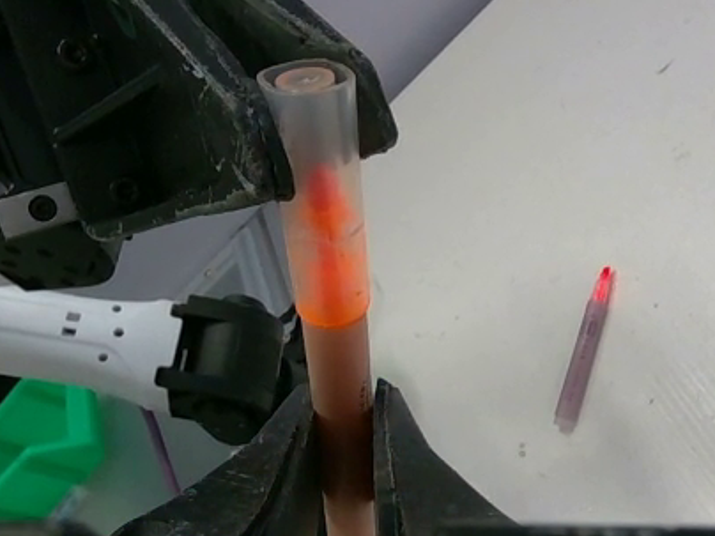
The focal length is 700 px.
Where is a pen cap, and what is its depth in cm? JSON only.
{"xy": [310, 92], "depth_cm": 8.9}
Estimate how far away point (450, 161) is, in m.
0.589
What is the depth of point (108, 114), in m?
0.135
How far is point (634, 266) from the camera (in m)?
0.433
